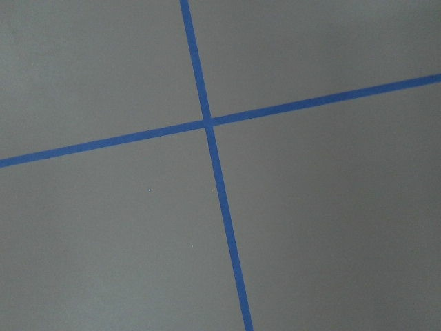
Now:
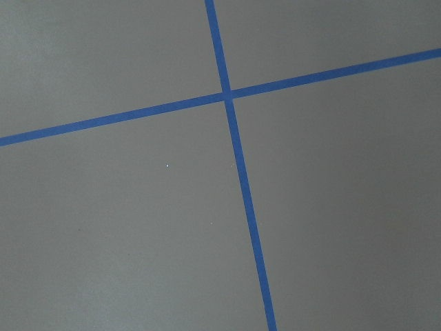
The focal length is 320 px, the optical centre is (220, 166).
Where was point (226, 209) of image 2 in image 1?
[206, 233]
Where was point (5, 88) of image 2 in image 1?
out of view
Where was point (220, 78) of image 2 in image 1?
[201, 106]
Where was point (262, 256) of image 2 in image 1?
[241, 278]
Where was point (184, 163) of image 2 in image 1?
[166, 187]
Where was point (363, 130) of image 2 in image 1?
[340, 157]
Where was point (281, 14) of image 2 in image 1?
[260, 44]
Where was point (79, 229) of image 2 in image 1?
[64, 251]
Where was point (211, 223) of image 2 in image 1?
[192, 246]
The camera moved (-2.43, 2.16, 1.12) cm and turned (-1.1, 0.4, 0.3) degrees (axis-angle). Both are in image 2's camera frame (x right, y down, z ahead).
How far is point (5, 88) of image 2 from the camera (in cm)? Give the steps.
Match in image 1: out of view, so can't triangulate
Depth by eye ≈ 35.2 cm
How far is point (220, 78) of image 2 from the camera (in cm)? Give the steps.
Match in image 1: (201, 106)
Lens distortion: small
With the camera's turn undone = (201, 106) rotated by (1.1, -0.4, -0.3) degrees = (198, 100)
Shift in x = 198 - 220 = -22 px
Pixels from centre = 198 - 220 = -22 px
Depth = (focal length × move right - pixels from centre × move ahead) / shift = (320 × (-2.43) - (-22) × 1.12) / (-22) = (-777.6 - (-24.64)) / (-22) = -752.96 / (-22) = 34.2 cm
